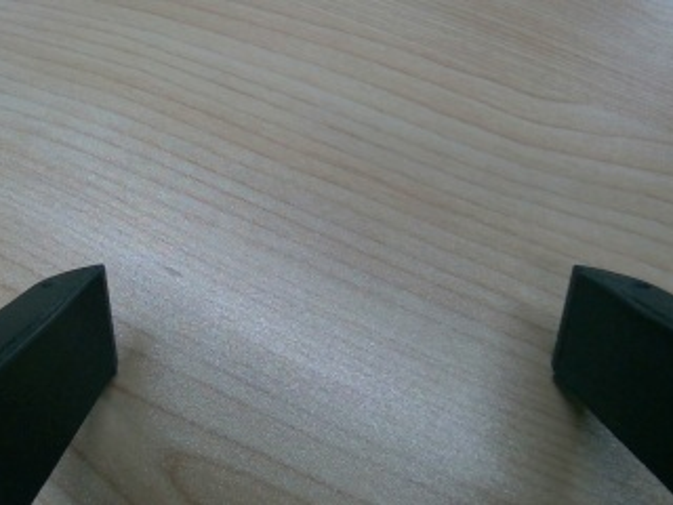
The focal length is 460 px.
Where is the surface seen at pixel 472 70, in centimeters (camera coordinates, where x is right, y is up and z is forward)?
(4.0, 5.4, 14.0)

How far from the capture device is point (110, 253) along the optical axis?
0.340ft

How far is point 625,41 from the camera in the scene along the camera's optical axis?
15.0 cm

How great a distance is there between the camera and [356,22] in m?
0.146

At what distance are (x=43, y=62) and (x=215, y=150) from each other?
65 mm

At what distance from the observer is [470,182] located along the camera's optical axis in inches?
4.77

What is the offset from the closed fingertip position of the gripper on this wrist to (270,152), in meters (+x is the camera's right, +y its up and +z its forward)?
(-0.016, 0.035, 0.008)

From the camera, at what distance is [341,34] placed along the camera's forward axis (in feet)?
0.469

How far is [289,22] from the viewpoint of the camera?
0.473ft

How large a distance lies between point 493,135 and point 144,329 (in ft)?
0.337

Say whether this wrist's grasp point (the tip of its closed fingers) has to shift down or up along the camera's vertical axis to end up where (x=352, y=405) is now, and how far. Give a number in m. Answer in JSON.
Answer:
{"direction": "down", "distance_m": 0.023}

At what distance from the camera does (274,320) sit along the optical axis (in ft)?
0.328

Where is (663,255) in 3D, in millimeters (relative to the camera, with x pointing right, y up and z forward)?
(77, -1, 116)

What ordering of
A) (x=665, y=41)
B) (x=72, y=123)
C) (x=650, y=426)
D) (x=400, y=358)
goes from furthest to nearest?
(x=665, y=41) → (x=72, y=123) → (x=400, y=358) → (x=650, y=426)

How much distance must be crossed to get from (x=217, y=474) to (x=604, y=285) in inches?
3.02

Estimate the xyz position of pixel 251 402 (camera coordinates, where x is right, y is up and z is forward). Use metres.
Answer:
(-0.017, -0.031, 0.092)

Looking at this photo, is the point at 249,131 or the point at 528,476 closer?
the point at 528,476

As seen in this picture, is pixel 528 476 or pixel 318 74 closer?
pixel 528 476

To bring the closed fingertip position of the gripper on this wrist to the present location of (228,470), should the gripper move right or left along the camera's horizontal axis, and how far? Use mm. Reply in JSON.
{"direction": "left", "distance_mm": 19}

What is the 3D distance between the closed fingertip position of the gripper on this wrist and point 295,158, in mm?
35

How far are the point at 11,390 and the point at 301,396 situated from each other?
5.4 cm

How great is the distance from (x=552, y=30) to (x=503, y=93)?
0.113 feet

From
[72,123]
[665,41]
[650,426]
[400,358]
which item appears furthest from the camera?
[665,41]

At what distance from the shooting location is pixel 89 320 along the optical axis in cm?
7.2

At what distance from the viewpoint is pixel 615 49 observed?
14.8 cm

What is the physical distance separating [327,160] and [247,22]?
0.196 feet
